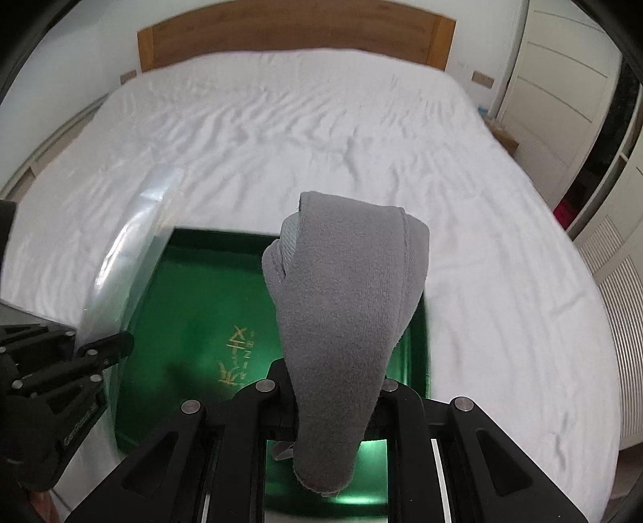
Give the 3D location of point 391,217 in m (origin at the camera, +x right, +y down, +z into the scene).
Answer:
(0.021, -0.018, 0.079)

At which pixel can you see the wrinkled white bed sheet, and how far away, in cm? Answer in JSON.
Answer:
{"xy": [321, 141], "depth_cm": 37.4}

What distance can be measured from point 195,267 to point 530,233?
0.46m

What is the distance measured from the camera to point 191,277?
21.4cm

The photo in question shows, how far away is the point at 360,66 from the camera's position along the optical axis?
0.63m

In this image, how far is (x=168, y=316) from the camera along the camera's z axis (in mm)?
190

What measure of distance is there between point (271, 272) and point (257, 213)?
0.20 meters

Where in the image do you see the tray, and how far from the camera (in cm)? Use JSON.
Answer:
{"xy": [193, 305], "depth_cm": 19.9}

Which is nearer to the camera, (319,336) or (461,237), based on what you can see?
(319,336)

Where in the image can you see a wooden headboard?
[297, 36]

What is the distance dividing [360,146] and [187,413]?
41.5 centimetres

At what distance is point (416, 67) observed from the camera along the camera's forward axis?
25.55 inches

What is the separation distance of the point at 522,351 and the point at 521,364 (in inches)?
0.56

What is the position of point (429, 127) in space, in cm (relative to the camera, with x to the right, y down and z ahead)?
(24.1, -34.5, 48.8)

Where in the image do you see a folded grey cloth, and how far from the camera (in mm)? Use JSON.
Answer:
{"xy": [345, 290], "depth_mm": 70}

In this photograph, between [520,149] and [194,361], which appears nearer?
[194,361]

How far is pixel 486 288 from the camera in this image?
233 millimetres

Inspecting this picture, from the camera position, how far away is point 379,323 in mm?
68

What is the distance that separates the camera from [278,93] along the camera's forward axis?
1.745 feet

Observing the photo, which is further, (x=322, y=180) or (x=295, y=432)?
(x=322, y=180)

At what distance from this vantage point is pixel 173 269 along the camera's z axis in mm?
217
